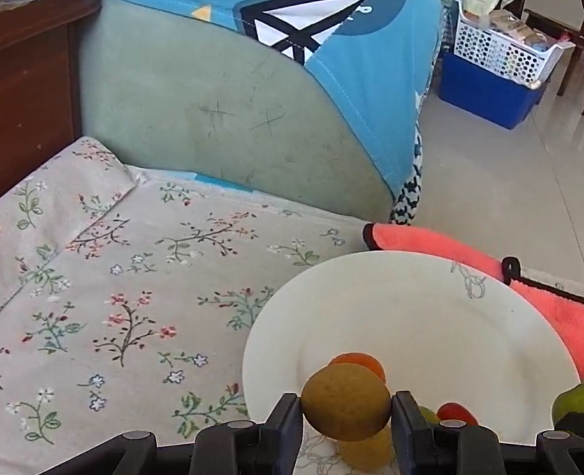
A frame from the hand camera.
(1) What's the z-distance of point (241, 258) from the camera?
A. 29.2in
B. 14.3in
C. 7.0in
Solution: B
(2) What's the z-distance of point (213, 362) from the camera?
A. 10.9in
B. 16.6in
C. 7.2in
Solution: A
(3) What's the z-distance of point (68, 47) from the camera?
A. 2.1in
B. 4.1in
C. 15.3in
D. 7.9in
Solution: C
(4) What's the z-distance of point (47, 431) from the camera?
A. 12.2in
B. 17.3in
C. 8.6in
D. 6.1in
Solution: C
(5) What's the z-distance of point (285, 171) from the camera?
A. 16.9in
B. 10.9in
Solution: A
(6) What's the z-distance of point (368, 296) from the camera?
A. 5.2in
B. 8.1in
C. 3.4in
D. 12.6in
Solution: D
